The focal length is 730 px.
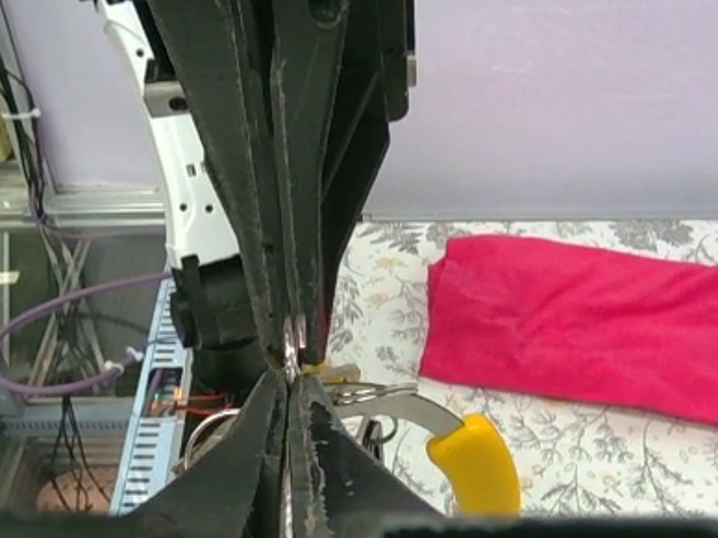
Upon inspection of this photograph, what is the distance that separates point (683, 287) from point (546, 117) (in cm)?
23.7

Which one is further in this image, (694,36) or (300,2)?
(694,36)

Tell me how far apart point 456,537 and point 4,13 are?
808 mm

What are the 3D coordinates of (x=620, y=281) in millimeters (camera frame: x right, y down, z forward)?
(253, 13, 727)

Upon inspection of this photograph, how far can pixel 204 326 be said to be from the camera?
522 mm

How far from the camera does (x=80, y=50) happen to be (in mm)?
741

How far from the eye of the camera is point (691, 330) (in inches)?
26.97

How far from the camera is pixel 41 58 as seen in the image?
29.24 inches

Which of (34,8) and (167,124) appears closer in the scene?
(167,124)

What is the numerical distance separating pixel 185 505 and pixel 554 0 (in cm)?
75.9

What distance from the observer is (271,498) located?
8.5 cm

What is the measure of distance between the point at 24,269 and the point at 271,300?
0.67 m

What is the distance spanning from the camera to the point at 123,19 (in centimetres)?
47.7

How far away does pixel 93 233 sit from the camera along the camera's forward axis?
0.82 m

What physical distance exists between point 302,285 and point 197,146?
0.37 meters

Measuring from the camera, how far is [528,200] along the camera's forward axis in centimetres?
89.8

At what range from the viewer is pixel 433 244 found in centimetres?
79.1

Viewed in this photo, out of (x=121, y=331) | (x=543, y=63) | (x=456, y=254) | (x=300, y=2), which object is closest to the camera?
(x=300, y=2)

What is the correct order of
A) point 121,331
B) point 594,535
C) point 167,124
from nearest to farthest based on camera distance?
point 594,535 < point 167,124 < point 121,331

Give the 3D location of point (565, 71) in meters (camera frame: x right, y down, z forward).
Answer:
(0.216, -0.209, 0.795)

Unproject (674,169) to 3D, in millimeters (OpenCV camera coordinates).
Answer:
(366, -116, 882)

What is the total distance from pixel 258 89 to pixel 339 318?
1.817ft

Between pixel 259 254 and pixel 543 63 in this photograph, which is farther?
pixel 543 63
